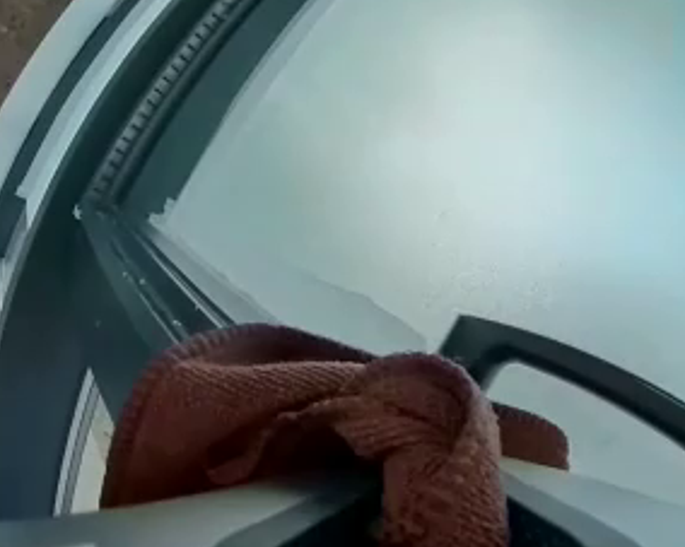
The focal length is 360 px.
Query: Distance of the black lever handle near 616,396 from the lens? Tell me briefly.
Result: Roughly 3.7 inches from the viewpoint.
Query: What's the range from the camera to the rust-red knitted cloth near 358,420? Tell me briefly.
Result: Depth: 2.6 inches.
Query: From the camera, how far is the spot at 143,44? Tell me briefly.
Result: Roughly 14.3 inches.
Query: between the spot at 420,336 and the spot at 242,398 which is further from camera
Answer in a sentence.
Result: It would be the spot at 420,336.
Query: Out of the spot at 293,526 and the spot at 662,314, which one is the farther away? Answer in a sentence.
Result: The spot at 662,314 is further away.
Query: which one closer to camera, the spot at 640,203 or the spot at 514,92? Answer in a sentence.
Result: The spot at 640,203 sits closer.
